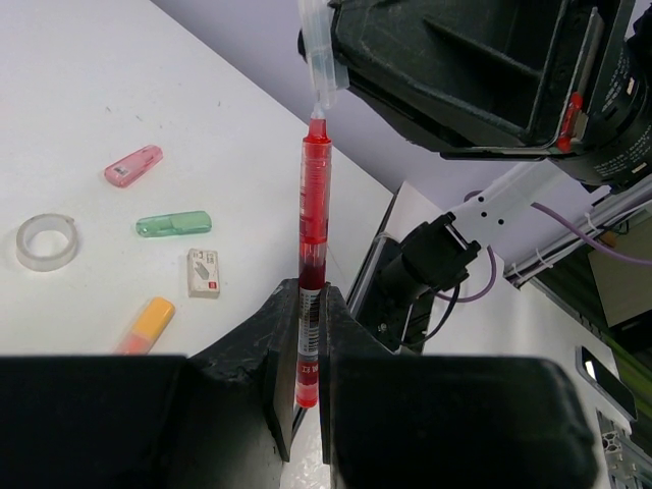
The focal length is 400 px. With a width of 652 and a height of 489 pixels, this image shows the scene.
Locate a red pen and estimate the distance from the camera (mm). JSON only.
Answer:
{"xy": [313, 229], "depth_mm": 128}

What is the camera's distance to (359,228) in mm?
648

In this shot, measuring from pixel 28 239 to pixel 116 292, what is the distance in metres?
0.090

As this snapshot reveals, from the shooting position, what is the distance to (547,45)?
136 mm

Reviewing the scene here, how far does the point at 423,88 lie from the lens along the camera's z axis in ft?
0.400

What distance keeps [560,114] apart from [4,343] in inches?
15.77

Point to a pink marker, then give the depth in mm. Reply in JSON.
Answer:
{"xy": [133, 166], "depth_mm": 468}

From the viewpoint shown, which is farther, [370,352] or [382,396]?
[370,352]

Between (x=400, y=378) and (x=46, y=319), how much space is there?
15.65 inches

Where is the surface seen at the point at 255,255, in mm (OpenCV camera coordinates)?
(-89, 9, 503)

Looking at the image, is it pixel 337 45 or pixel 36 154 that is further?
pixel 36 154

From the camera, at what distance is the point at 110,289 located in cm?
38.4

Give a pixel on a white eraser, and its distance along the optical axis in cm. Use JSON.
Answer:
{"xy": [205, 273], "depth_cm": 43.3}

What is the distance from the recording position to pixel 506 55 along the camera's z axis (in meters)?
0.144

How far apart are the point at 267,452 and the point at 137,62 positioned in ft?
2.214

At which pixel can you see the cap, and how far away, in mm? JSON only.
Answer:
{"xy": [324, 63], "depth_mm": 111}

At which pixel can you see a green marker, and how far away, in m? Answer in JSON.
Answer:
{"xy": [174, 223], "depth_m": 0.454}

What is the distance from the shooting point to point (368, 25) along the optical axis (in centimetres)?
11.1

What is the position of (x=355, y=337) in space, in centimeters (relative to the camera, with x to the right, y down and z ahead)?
(0.7, 2.1, 9.2)

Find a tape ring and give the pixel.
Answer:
(46, 241)

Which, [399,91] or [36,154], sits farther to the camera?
[36,154]

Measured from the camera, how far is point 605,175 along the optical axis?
0.219 meters

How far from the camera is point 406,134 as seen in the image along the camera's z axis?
15.9 cm
